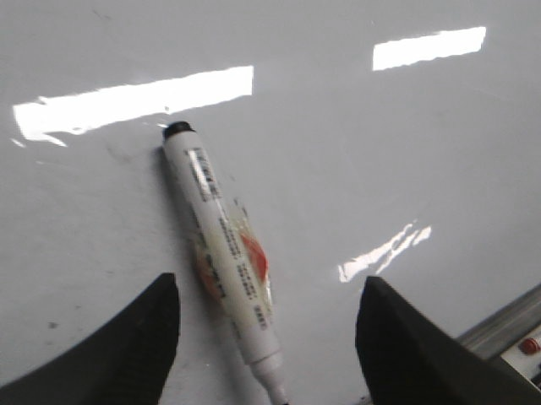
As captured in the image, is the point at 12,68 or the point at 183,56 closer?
the point at 12,68

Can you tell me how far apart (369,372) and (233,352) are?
0.097 meters

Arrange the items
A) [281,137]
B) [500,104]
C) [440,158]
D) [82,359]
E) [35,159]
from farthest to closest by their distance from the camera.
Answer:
[500,104]
[440,158]
[281,137]
[35,159]
[82,359]

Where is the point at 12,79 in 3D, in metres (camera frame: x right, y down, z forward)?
(-0.110, -0.045, 0.179)

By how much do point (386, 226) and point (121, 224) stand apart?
0.471 ft

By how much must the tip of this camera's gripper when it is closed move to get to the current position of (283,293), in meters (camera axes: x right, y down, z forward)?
(0.007, 0.019, 0.087)

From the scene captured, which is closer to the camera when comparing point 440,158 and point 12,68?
point 12,68

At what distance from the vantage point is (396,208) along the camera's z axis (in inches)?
9.67

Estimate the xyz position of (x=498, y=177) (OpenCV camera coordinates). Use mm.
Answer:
(157, -6, 291)

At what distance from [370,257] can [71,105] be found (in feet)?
0.548

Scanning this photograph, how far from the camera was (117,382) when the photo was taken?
7.0 centimetres

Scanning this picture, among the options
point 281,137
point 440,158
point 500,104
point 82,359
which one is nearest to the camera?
point 82,359

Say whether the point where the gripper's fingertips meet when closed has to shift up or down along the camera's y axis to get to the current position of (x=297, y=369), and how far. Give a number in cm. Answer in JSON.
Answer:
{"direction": "down", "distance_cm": 5.3}

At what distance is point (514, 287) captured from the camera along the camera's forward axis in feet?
0.874

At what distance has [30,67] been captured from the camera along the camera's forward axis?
18.3 centimetres

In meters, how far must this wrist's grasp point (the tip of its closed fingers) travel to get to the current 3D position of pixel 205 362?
0.082

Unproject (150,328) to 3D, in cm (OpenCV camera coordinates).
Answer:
(-2.5, 3.0, 8.7)

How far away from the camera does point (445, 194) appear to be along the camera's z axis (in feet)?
0.869

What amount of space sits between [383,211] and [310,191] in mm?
48

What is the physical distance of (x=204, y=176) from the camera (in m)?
0.179

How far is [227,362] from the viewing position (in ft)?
0.604

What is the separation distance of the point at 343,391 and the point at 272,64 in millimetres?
175

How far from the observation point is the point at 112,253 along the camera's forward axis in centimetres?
17.6

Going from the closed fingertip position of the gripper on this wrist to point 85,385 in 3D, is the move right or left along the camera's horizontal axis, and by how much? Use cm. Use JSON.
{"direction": "left", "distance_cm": 2.8}

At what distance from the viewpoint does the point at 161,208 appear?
0.189 meters

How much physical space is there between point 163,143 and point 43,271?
0.073 m

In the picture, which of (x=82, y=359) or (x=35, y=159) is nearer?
(x=82, y=359)
